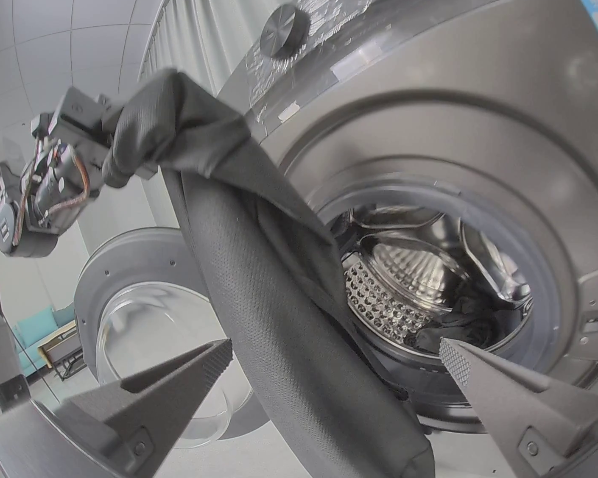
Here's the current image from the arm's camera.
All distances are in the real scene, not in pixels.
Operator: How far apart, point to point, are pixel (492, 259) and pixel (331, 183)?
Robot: approximately 15.7 inches
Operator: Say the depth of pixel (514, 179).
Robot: approximately 4.2 inches
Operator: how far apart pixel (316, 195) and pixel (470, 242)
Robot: approximately 14.0 inches
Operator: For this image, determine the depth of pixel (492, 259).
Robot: approximately 13.9 inches
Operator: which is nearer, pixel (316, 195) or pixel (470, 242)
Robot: pixel (316, 195)
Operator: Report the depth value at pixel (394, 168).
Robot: approximately 6.8 inches
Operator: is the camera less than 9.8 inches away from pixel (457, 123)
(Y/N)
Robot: Y
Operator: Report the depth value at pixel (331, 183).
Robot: approximately 9.0 inches
